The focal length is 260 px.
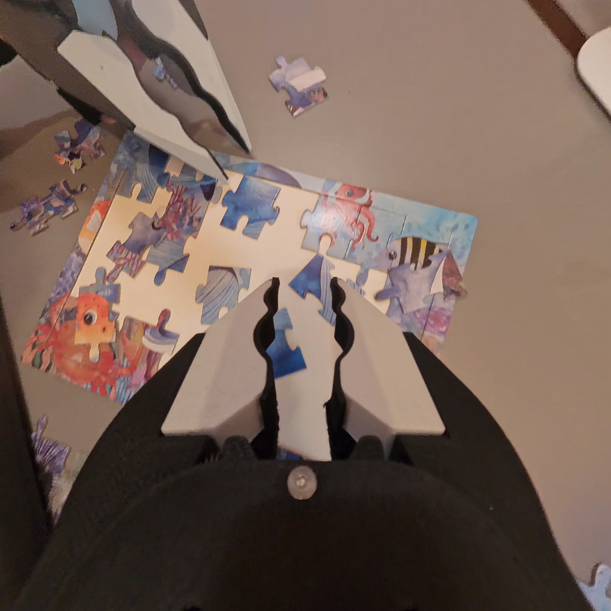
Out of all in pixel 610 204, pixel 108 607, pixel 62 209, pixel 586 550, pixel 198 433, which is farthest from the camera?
pixel 62 209

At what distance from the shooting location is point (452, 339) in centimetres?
17.6

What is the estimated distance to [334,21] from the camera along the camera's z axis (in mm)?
226

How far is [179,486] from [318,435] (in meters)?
0.143

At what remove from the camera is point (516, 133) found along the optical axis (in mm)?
194

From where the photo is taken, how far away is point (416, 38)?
215 mm

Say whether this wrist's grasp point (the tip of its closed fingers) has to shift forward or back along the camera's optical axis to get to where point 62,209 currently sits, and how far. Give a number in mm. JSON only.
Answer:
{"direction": "forward", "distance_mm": 71}

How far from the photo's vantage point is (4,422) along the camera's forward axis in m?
0.188

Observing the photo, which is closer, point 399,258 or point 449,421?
point 449,421

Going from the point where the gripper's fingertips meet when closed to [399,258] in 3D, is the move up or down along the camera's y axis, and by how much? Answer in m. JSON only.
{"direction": "up", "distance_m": 0.020}

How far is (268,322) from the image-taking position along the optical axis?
10.3cm

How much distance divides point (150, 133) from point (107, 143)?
108 millimetres

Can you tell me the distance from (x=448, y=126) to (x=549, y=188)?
86 mm

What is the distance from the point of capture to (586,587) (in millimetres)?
148

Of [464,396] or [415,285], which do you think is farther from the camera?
[415,285]

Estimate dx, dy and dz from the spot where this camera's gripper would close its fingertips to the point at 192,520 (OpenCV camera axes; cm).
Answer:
(-2.0, 5.2, -10.8)

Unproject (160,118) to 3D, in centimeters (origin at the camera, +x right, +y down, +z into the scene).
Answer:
(-9.2, -11.9, 16.3)

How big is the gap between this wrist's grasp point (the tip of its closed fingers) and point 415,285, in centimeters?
8.4

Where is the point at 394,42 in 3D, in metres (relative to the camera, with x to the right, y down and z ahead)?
(0.075, -0.222, 0.216)

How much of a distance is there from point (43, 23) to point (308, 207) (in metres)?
0.163

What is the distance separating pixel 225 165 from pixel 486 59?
0.226 meters

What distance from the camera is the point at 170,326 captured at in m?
0.199

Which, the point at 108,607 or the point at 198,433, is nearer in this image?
the point at 108,607

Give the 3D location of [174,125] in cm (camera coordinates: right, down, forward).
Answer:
(-8.6, -11.8, 16.8)

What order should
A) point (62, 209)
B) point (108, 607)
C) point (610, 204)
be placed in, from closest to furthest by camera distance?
point (108, 607) → point (610, 204) → point (62, 209)

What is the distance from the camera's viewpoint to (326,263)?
0.635ft

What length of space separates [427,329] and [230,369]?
148 mm
